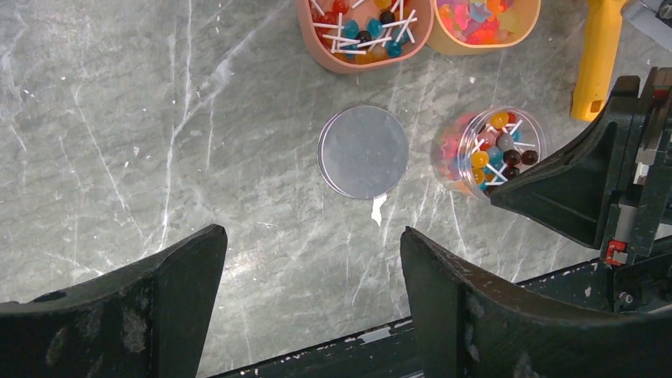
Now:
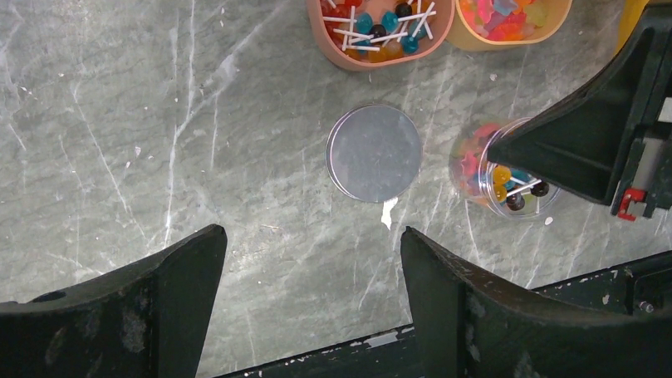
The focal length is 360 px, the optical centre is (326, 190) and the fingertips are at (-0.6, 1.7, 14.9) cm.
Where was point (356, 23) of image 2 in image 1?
[344, 29]
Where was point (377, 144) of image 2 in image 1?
[365, 142]
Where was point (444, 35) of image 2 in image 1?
[425, 39]
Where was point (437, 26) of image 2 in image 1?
[418, 31]
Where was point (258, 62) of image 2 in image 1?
[252, 66]
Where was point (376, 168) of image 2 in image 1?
[365, 166]
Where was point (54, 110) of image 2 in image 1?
[55, 112]
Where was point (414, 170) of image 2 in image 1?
[401, 168]
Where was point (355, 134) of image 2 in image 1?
[344, 133]
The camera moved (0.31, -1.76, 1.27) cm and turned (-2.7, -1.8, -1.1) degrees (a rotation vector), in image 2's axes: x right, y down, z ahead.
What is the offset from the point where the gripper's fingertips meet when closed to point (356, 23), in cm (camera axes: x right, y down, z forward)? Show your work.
Same point in image 1: (344, 29)
Lens distortion: small
Corrected for the turn = (344, 29) rotated by (2.7, 1.8, 1.1) degrees = (359, 8)
Disparity in y = 8 − 23 = -15 px
Pixels from centre = 8 − 190 = -182 px
Depth = (focal length × move down − pixels from centre × move ahead) ÷ disparity = (360 × (-1.76) − (-182) × 1.27) ÷ (-15) = (-633.6 − (-231.14)) ÷ (-15) = -402.46 ÷ (-15) = 26.8 cm
Right of the camera = (x − centre x) × depth ÷ focal length = (356 − 326) × 26.8 ÷ 360 = 2.2 cm
Down from the camera = (y − centre y) × depth ÷ focal length = (23 − 190) × 26.8 ÷ 360 = -12.4 cm
From the fingertips = (right, down, depth) − fingertips = (2.2, -12.4, 26.8) − (-0.6, 1.7, 14.9) = (2.8, -14.1, 11.9) cm
Would the fingertips close on that exact spot? no
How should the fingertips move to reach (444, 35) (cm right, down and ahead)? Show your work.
Same point in image 1: (425, 39)
Lens distortion: small
Corrected for the turn = (425, 39) rotated by (2.7, 1.8, 1.1) degrees = (443, 19)
Disparity in y = 19 − 35 = -16 px
Pixels from centre = 19 − 190 = -171 px
Depth = (focal length × move down − pixels from centre × move ahead) ÷ disparity = (360 × (-1.76) − (-171) × 1.27) ÷ (-16) = (-633.6 − (-217.17)) ÷ (-16) = -416.43 ÷ (-16) = 26.0 cm
Right of the camera ≈ 8.7 cm
Down from the camera ≈ -11.3 cm
From the fingertips = (right, down, depth) − fingertips = (8.7, -11.3, 26.0) − (-0.6, 1.7, 14.9) = (9.3, -13.0, 11.1) cm
Would the fingertips close on that exact spot? no
